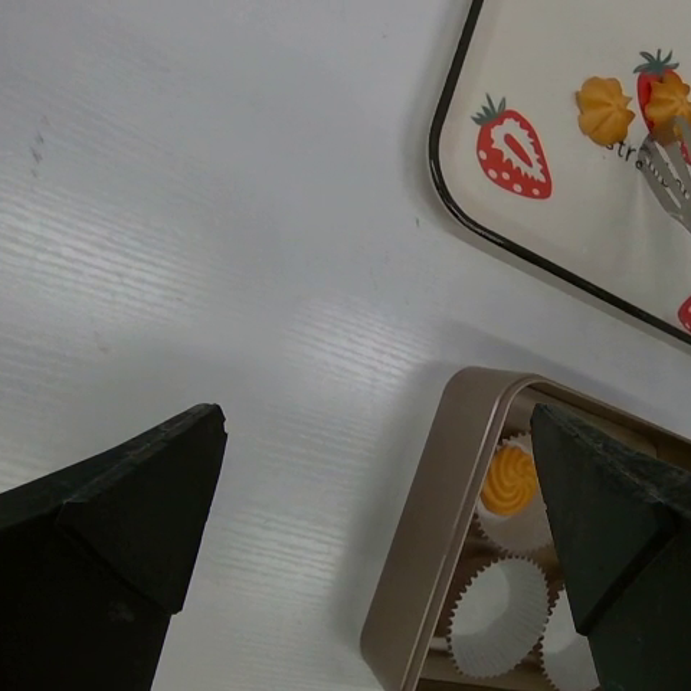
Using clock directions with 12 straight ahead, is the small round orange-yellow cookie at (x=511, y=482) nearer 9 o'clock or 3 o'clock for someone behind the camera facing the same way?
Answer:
3 o'clock
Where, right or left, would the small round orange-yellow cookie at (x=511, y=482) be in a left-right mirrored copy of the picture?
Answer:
left
